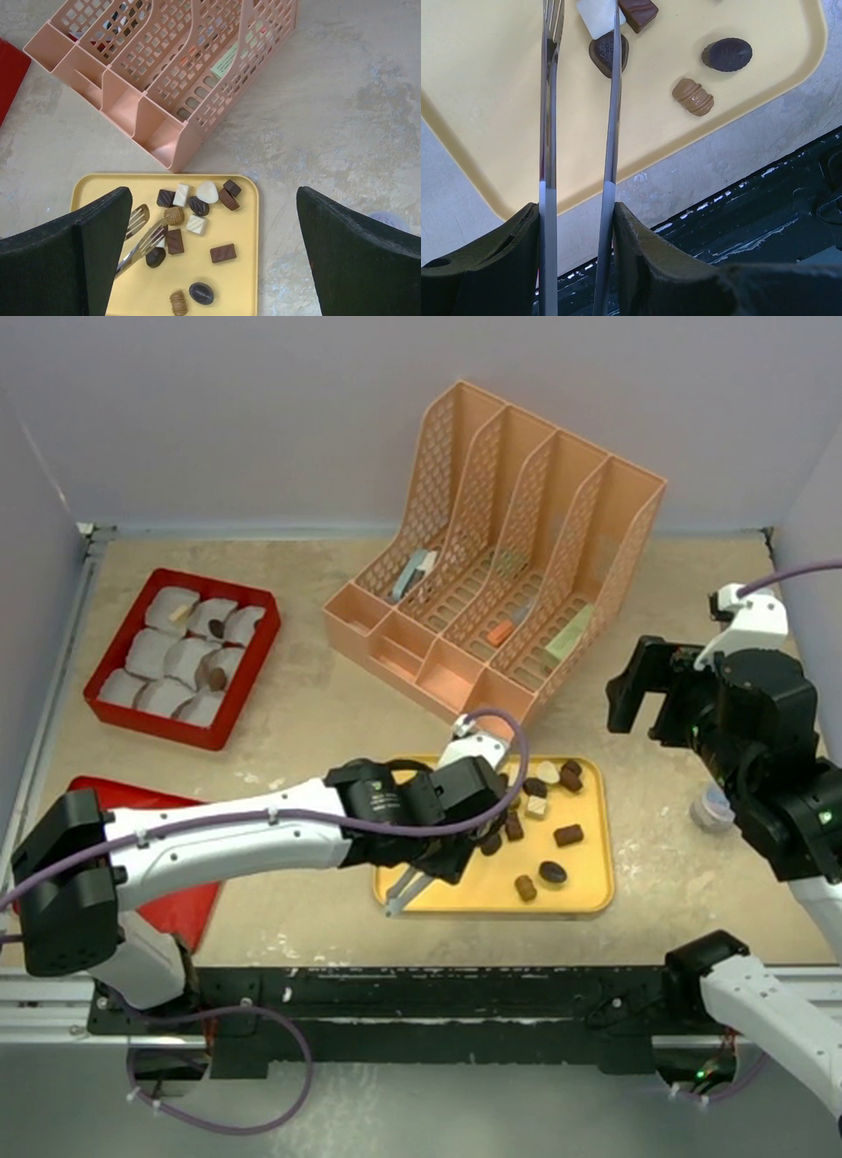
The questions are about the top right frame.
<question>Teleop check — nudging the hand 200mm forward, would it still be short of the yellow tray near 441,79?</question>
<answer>No.</answer>
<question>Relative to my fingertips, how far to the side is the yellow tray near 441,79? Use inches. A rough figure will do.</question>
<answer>Left: 4in.</answer>
